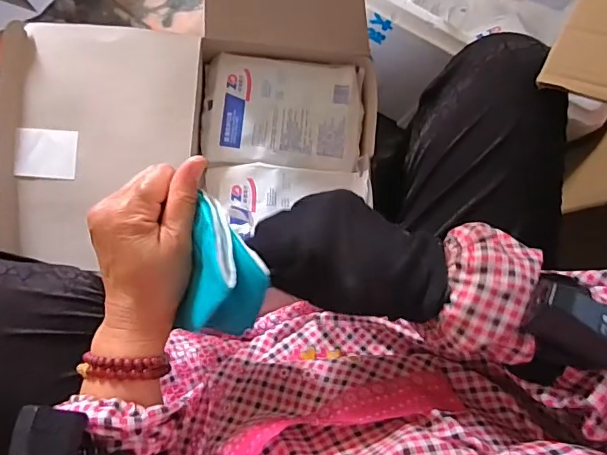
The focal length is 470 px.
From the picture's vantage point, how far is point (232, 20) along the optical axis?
0.496 m

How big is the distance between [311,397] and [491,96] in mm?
310

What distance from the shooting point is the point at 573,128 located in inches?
23.51

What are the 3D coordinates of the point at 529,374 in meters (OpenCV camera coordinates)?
(0.159, 0.104, 0.332)

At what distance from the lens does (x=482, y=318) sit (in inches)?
11.71

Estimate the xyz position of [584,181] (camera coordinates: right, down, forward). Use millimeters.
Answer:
(348, -57, 583)

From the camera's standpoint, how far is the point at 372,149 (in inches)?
21.00

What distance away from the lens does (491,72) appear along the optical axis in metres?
0.430

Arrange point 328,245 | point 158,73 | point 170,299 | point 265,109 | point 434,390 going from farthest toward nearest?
point 265,109, point 158,73, point 434,390, point 170,299, point 328,245

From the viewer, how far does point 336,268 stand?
0.981ft

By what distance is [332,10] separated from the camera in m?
0.498

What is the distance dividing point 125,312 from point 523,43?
0.410 m

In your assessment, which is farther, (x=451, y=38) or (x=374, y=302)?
(x=451, y=38)

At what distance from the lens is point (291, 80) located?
0.542m

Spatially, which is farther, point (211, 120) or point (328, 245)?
point (211, 120)

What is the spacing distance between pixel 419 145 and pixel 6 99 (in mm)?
438

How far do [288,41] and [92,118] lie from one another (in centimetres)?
22.6

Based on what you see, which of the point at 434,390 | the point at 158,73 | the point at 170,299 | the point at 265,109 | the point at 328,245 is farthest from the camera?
the point at 265,109

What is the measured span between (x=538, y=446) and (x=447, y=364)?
0.381 ft

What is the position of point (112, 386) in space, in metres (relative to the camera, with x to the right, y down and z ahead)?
(-0.126, 0.105, 0.309)

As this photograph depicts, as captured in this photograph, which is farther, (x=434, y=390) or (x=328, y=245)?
(x=434, y=390)

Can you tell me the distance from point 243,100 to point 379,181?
0.227m

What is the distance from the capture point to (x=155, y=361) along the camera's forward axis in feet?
1.062
